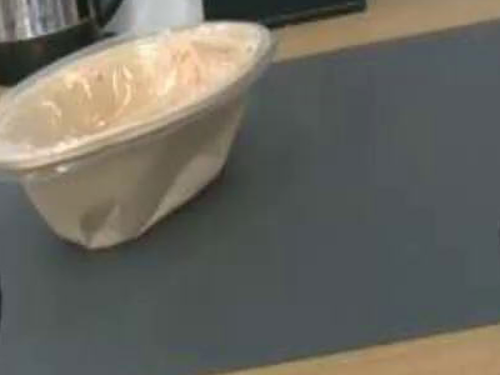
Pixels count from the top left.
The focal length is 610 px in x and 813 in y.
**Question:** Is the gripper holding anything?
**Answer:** No, the gripper doesn't appear to be holding or touching anything.

**Question:** Planning a pinch grasp: is the bowl at [130, 125] narrower than the 16 centimeters finger gap?
**Answer:** yes

**Question:** Please estimate the real-world length of the bowl at [130, 125], taking its longest visible dimension.
**Answer:** 18.3 centimeters

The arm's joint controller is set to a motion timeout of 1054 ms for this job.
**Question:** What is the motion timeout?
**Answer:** 1054 ms

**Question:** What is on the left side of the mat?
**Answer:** A beige bowl-like container

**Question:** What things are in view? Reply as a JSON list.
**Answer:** ["beige bowl-like container", "dark grey mat", "light wooden table", "shiny metal and black object", "white object", "dark object at the top edge"]

